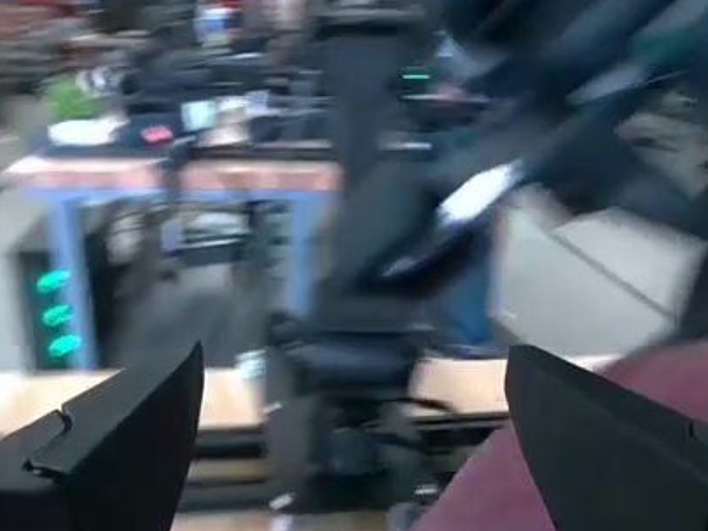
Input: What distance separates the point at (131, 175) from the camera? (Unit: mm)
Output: 1351 millimeters.
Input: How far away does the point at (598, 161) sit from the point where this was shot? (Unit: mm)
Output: 161 millimeters.
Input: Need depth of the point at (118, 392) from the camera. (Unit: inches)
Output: 3.1 inches.
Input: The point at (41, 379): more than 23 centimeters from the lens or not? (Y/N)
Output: Y.
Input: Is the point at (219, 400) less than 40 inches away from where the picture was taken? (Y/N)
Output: Y.
